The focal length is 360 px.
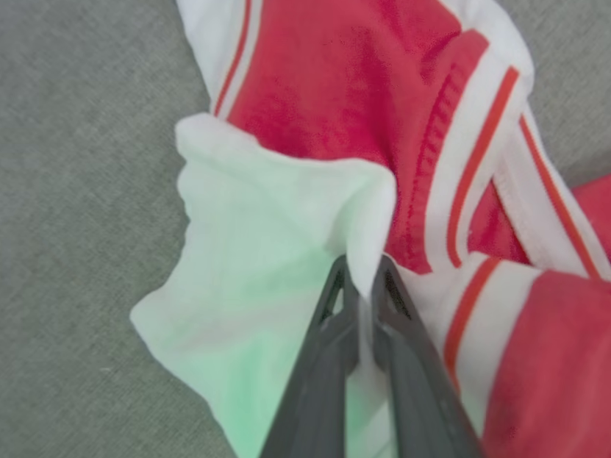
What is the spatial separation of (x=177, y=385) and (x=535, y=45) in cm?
18.0

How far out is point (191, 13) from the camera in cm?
12.3

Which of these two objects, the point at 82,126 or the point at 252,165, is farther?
the point at 82,126

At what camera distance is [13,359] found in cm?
13.6

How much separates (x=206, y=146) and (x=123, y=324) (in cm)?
6.9

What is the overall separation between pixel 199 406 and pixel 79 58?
12.5 cm

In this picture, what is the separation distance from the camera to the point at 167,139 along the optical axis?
0.128m

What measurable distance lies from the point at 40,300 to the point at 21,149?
0.166ft

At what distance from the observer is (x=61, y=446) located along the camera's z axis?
0.138 metres

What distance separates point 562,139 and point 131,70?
159mm

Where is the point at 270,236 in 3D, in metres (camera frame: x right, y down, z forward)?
(-0.010, 0.002, 0.108)

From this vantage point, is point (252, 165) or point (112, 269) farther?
point (112, 269)

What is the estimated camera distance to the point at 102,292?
0.435ft

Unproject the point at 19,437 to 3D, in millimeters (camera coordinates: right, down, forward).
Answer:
(-97, 71, 138)

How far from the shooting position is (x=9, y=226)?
133mm

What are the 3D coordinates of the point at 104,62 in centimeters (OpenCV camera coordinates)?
(-6.7, -5.6, 12.9)

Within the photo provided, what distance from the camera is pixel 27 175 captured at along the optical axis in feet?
0.433

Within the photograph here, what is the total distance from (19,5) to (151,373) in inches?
5.29

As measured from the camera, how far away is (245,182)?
0.106m

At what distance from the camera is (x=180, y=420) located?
13.5cm
